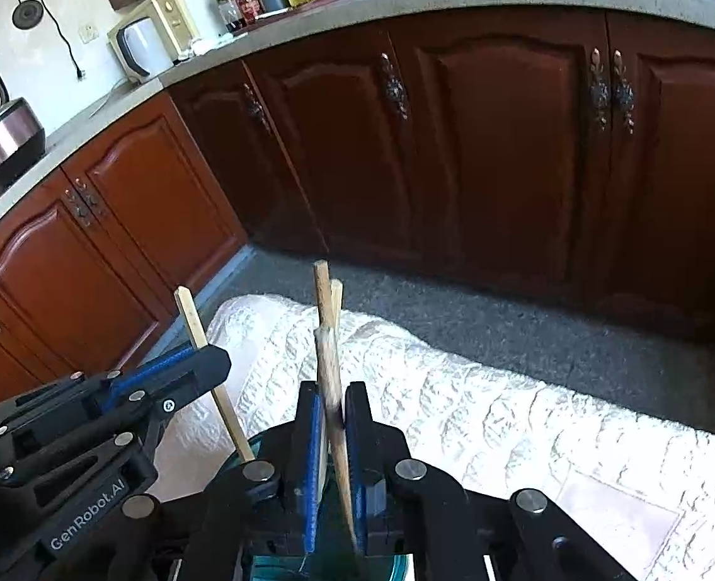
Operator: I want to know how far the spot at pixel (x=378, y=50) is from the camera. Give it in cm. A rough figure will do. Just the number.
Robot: 64
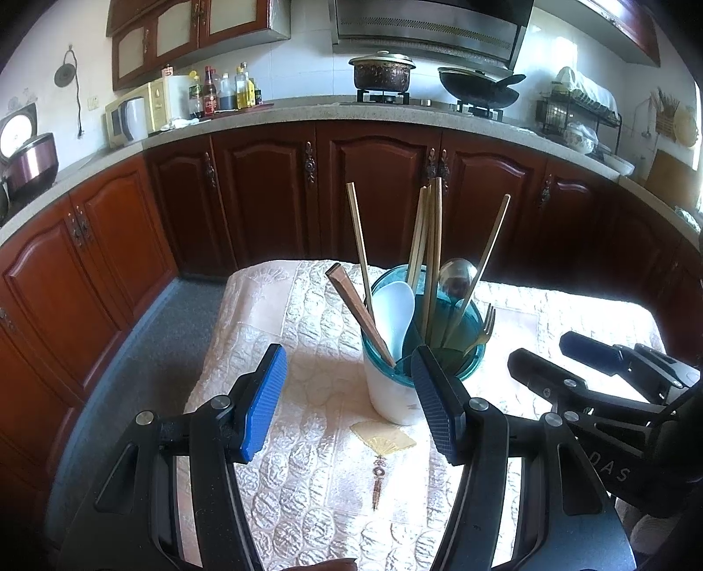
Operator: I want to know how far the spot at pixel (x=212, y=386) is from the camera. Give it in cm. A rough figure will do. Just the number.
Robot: 30
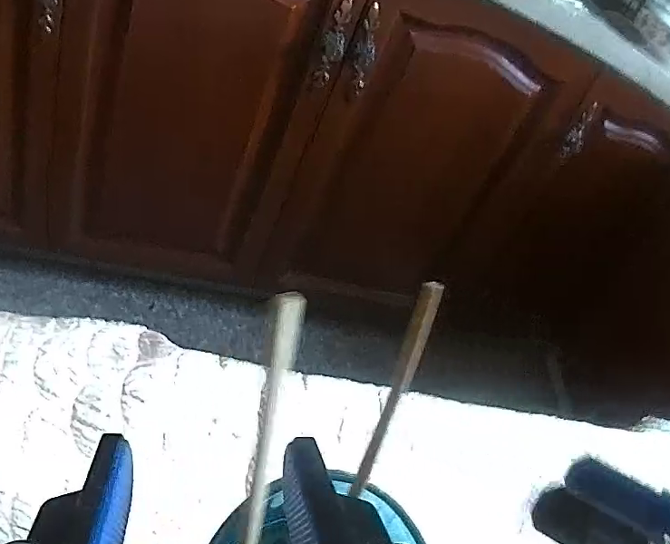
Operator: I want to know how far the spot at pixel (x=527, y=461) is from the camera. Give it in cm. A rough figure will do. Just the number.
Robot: 42
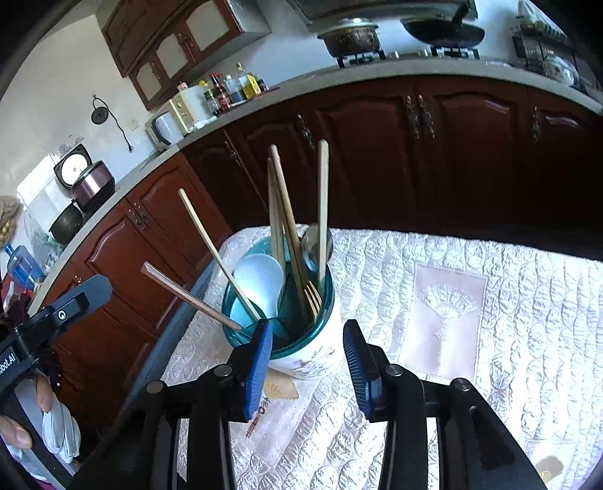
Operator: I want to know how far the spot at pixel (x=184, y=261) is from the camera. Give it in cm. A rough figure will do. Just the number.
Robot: 118
